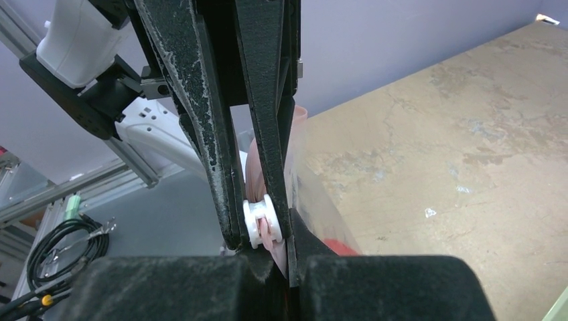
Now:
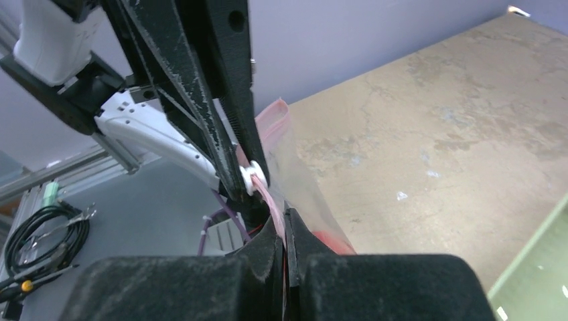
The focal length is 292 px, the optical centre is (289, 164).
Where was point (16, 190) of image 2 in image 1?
[40, 202]
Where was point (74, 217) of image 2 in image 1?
[94, 230]
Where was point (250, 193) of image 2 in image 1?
moved
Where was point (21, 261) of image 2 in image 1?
[43, 275]
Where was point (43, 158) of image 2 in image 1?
[67, 171]
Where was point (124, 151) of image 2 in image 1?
[144, 164]
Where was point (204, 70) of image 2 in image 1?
moved
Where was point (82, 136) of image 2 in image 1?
[103, 147]
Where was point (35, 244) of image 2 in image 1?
[56, 257]
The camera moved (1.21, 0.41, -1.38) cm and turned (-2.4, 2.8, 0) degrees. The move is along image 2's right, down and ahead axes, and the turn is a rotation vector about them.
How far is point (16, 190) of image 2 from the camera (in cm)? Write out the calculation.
Match in image 1: (40, 202)
Lens distortion: small
Without the rotation = (40, 202) rotated by (2.4, -2.8, 0) degrees = (16, 191)
Shift in y = 191 − 190 = 1 px, too small to triangulate
Estimated depth ≈ 78.4 cm
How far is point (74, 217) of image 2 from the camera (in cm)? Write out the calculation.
Match in image 1: (94, 230)
Lens distortion: small
Without the rotation = (94, 230) rotated by (2.4, -2.8, 0) degrees = (74, 219)
Shift in y = 219 − 217 = 2 px, too small to triangulate
Estimated depth ≈ 60.0 cm
